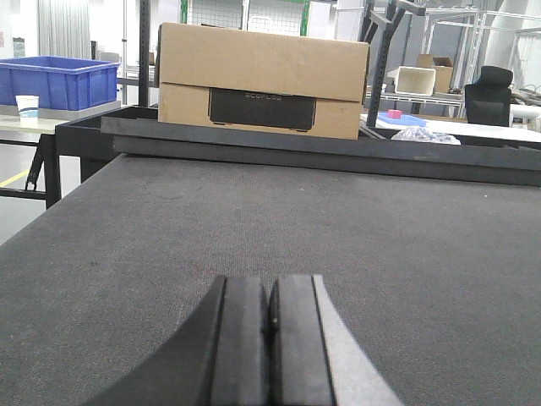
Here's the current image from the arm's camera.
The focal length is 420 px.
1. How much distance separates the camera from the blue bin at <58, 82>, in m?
Approximately 1.411 m.
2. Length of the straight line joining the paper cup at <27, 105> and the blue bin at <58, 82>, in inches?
Around 5.2 in.
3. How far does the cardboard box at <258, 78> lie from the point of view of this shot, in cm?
Looks like 91.3 cm.
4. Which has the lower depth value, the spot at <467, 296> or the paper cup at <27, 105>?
That would be the spot at <467, 296>.
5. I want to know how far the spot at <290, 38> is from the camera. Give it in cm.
About 90.8 cm.
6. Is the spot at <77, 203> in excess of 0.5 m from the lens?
Yes.
